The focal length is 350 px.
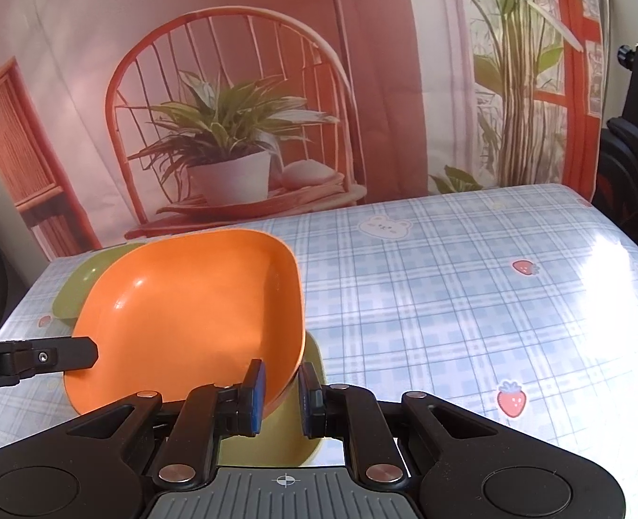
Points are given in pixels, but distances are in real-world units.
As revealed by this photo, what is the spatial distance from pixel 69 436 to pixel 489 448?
8.9 centimetres

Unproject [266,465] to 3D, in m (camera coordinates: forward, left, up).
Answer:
(0.216, 0.034, -0.145)

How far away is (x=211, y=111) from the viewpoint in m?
0.509

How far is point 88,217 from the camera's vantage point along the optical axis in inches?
23.81

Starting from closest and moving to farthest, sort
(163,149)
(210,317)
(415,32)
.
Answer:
(210,317), (415,32), (163,149)

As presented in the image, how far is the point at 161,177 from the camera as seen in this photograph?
0.574 meters

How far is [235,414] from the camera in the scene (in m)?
0.087

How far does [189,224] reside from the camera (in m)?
0.633

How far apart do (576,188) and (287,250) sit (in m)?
0.685

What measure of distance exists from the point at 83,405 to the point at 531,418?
0.957 ft

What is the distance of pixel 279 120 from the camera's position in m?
0.528

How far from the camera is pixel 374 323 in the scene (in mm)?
313

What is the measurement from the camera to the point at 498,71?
18.46 inches

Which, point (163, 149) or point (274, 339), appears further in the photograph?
point (163, 149)

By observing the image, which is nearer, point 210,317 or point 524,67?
point 210,317

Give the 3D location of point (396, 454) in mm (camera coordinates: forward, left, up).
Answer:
(61, -16, -38)

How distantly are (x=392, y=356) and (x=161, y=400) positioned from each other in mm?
227

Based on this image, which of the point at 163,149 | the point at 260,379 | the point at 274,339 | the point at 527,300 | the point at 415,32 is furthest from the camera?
the point at 163,149

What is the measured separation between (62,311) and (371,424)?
1.510 ft

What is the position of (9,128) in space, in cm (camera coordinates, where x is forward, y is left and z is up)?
(45.7, 59.8, 28.2)

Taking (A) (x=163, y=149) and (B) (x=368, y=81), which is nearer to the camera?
(B) (x=368, y=81)

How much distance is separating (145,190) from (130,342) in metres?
0.490

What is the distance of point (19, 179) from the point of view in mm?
529
